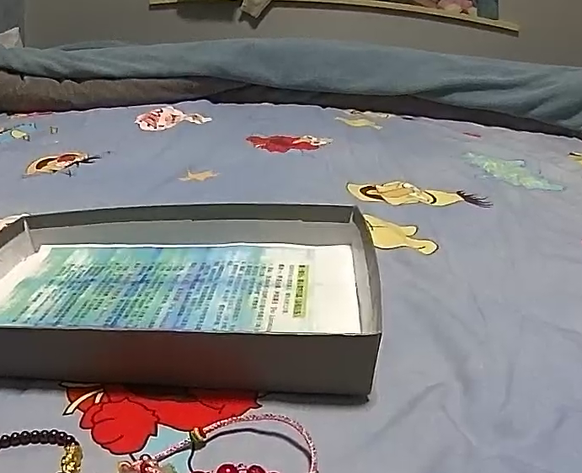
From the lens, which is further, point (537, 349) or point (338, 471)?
point (537, 349)

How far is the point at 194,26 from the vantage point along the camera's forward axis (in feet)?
7.268

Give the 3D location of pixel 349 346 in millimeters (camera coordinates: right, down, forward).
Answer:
(28, 50, 236)

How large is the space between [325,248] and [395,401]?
0.604ft

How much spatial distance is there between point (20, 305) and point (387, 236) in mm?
302

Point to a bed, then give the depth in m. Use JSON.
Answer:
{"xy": [483, 332], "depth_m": 0.307}

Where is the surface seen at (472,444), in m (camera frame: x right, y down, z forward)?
(0.085, 0.091, 0.213)

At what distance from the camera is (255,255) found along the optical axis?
0.403 metres

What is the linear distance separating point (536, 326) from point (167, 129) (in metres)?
0.731

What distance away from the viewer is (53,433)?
215mm

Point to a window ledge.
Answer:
[384, 7]

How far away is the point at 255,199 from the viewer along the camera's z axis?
1.790 feet

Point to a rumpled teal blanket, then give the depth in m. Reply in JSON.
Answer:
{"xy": [290, 71], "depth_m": 1.169}

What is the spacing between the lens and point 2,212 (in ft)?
1.732

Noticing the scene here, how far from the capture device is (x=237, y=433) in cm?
22.0

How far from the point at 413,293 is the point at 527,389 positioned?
4.56 inches

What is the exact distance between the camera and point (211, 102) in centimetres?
118.6

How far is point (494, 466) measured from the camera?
19.9cm

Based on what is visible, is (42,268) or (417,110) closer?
(42,268)

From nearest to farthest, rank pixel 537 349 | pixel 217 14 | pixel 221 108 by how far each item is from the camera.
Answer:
pixel 537 349, pixel 221 108, pixel 217 14
